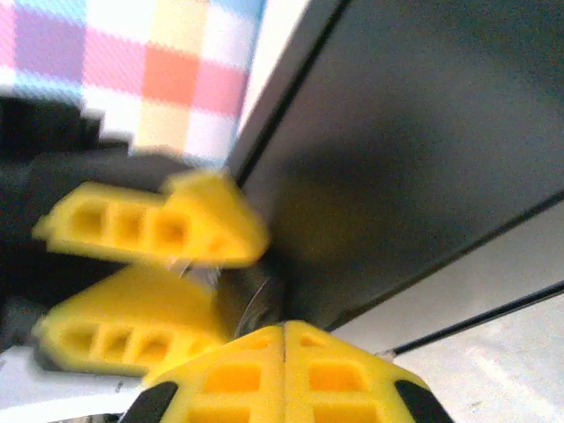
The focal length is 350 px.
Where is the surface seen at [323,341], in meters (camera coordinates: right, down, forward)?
(0.010, 0.029, 0.078)

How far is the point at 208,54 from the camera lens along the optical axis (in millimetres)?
607

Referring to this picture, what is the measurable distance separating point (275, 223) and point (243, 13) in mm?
603

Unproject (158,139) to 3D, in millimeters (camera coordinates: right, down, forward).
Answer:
(-217, -133, 627)

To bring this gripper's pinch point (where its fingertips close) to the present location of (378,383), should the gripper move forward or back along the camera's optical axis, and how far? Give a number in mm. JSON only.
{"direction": "back", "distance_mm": 31}

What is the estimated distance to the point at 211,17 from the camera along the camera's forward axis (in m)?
0.58

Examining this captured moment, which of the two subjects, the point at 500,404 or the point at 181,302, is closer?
the point at 181,302

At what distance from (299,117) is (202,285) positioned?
0.265 feet

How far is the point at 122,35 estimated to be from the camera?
0.54 m

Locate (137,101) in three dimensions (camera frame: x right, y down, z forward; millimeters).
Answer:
(-240, -189, 587)

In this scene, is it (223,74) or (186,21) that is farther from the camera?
(223,74)

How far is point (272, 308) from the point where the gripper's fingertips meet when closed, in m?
0.02

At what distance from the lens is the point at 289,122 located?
4.32 inches

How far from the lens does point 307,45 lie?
0.10 m

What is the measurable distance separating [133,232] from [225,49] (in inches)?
23.27

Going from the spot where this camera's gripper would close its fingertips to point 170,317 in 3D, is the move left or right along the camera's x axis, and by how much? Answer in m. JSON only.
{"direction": "left", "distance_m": 0.039}

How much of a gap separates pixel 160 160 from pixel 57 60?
53.7cm

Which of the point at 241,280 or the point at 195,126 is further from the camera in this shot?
the point at 195,126

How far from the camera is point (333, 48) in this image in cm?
9.3

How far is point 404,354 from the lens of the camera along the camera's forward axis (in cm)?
27.9

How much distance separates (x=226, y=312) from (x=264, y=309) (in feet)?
0.06

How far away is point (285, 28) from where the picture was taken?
491 millimetres

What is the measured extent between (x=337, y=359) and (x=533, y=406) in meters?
0.20

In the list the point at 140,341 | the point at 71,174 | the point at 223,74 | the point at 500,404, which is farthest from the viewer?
the point at 223,74

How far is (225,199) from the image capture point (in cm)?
11.6

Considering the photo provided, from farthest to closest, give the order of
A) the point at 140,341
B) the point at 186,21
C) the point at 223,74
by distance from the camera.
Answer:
the point at 223,74, the point at 186,21, the point at 140,341

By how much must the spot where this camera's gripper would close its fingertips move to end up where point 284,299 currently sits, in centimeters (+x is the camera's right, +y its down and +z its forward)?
(0.1, -0.6, 2.2)
